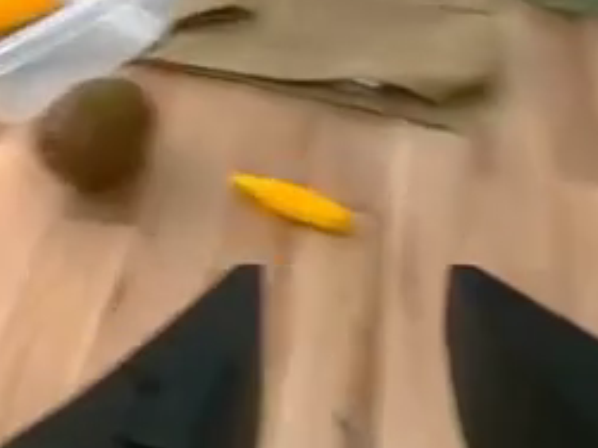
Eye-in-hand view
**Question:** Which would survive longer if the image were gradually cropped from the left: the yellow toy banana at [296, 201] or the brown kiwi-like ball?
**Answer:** the yellow toy banana

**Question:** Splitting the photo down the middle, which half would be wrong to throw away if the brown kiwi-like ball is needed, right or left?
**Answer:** left

